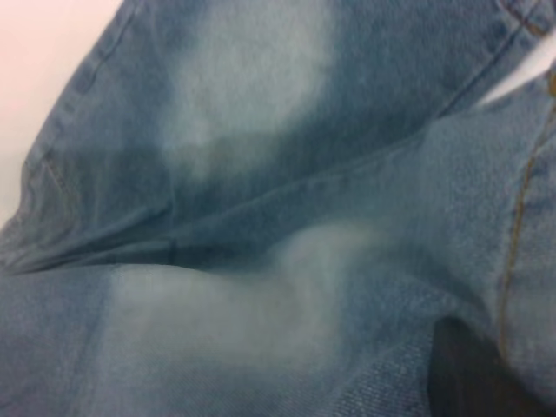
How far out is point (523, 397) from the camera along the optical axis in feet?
0.311

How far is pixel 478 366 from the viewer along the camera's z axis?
10.1 cm

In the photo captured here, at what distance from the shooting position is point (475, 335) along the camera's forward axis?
11.4cm

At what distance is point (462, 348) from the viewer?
0.110 m

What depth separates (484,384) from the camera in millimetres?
95
